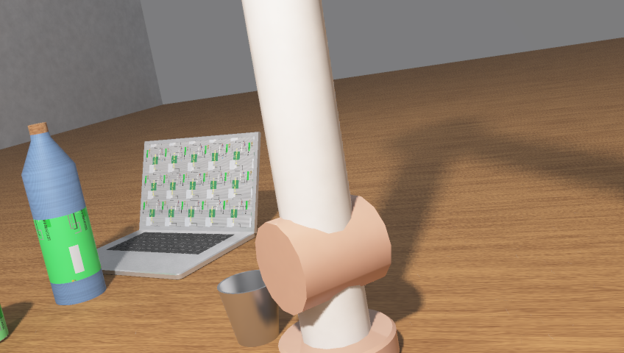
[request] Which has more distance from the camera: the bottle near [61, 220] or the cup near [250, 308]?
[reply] bottle
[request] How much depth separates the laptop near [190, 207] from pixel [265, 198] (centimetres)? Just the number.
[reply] 23
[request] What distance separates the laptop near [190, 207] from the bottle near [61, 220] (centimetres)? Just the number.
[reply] 37
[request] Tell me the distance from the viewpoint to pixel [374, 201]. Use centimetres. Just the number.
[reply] 145
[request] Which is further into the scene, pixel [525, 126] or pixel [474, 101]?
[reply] pixel [474, 101]
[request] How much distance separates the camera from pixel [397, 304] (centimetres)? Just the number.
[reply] 90
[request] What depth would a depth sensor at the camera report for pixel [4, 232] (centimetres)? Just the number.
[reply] 179
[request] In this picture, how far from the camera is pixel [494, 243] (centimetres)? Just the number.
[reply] 107
